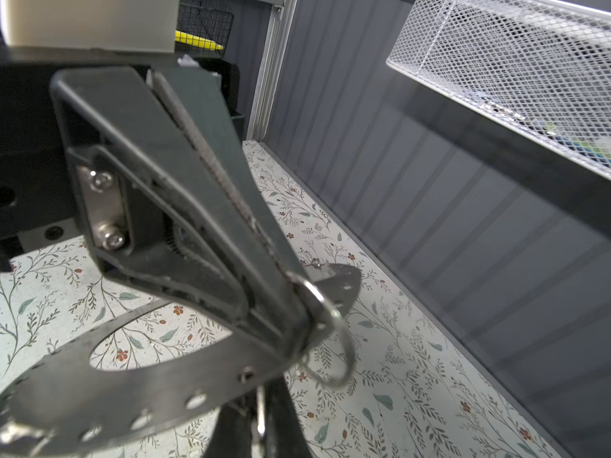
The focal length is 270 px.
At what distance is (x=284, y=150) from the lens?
0.88 metres

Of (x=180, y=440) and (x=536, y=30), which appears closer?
(x=180, y=440)

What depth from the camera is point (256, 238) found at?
0.198 feet

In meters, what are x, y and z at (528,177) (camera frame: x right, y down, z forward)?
(0.332, -0.075, 0.478)

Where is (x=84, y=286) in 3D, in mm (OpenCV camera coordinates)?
(-356, 87, 387)

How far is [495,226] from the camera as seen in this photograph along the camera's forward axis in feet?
1.72

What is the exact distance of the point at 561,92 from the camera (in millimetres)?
347

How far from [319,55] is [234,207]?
2.483 ft

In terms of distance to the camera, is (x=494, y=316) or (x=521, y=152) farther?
(x=494, y=316)

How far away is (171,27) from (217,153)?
0.06 metres

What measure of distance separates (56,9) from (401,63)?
0.47 metres

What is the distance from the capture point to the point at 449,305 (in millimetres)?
617

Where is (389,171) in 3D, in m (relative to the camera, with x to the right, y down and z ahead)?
(0.178, -0.120, 0.636)

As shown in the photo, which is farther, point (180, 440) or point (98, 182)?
point (180, 440)

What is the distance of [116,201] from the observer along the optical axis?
0.08m

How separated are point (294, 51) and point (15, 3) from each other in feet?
2.66

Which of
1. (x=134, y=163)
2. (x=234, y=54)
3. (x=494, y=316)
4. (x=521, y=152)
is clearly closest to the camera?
(x=134, y=163)

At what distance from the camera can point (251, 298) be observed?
0.06 m

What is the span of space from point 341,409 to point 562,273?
0.38m

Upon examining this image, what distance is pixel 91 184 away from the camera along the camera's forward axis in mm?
68

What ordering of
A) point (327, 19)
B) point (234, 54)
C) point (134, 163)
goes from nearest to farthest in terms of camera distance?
point (134, 163) < point (327, 19) < point (234, 54)

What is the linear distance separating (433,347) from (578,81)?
418mm

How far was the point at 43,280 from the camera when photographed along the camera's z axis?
1.207 feet
